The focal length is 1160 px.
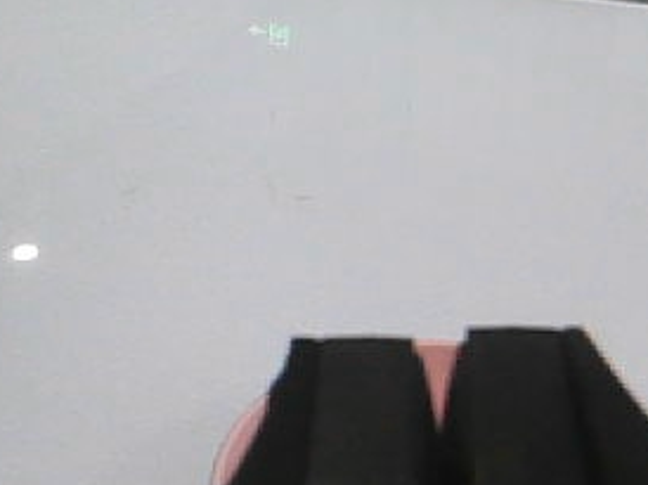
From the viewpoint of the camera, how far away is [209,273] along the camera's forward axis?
1.855ft

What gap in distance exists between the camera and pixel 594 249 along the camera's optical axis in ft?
1.90

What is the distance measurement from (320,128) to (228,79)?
3.83 inches

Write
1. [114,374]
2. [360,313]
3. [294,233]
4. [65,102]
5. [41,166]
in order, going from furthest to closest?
1. [65,102]
2. [41,166]
3. [294,233]
4. [360,313]
5. [114,374]

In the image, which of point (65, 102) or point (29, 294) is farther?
point (65, 102)

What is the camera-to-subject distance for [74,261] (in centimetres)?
57.4

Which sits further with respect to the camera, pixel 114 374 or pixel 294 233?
pixel 294 233

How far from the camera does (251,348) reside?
20.24 inches

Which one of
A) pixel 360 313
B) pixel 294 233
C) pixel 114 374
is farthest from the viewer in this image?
pixel 294 233

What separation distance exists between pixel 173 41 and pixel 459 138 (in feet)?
0.81

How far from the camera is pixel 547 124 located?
0.71 meters

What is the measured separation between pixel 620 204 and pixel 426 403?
0.54m

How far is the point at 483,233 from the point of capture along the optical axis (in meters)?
0.59

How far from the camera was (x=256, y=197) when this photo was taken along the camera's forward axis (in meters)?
0.63

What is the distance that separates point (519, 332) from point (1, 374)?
0.40 meters

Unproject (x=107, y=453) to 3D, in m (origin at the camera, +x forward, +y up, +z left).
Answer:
(0.461, -0.078, 0.081)

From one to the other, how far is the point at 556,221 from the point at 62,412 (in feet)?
0.88

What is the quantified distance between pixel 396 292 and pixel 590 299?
90 mm

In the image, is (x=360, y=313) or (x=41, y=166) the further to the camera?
(x=41, y=166)

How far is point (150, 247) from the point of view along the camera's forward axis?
0.58 m

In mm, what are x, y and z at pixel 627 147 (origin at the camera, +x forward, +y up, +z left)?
(676, 55, -179)

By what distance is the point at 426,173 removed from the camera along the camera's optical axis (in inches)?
25.57

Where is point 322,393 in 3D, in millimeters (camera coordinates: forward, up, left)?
(104, -13, 0)
